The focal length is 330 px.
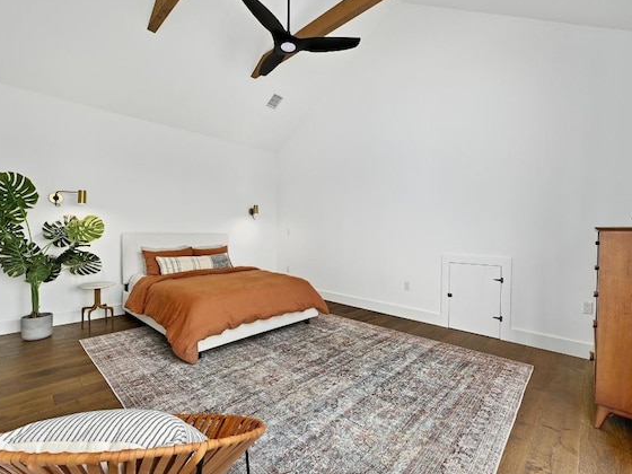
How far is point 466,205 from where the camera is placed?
12.7ft

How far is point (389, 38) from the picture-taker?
429cm

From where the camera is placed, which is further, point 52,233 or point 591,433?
point 52,233

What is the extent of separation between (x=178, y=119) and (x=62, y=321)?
3.02 meters

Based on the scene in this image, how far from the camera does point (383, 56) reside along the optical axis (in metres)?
4.42

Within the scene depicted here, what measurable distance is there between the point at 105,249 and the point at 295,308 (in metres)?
2.64

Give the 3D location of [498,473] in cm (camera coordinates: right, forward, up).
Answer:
(90, 165, -117)

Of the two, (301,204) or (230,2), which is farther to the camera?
(301,204)

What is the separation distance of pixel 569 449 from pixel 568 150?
2615 millimetres

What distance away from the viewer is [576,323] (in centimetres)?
317

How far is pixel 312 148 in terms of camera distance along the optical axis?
5.57 metres

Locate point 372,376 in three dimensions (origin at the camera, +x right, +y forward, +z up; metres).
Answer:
(0.45, 2.63, -1.11)

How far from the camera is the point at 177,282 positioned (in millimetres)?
3530

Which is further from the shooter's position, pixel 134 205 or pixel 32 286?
pixel 134 205

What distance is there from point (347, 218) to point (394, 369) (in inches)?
106

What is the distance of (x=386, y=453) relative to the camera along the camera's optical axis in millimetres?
1759

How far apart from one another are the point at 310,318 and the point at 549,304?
2.53 m

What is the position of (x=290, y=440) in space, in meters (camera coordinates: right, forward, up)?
(-0.15, 1.83, -1.14)

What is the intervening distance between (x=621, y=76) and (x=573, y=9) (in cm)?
73

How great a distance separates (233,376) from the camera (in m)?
2.59

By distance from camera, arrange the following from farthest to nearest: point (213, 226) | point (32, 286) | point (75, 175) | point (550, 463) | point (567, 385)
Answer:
point (213, 226) → point (75, 175) → point (32, 286) → point (567, 385) → point (550, 463)

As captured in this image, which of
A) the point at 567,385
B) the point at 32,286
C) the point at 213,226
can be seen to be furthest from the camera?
the point at 213,226

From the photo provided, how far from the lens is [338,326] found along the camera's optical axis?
3.88 m
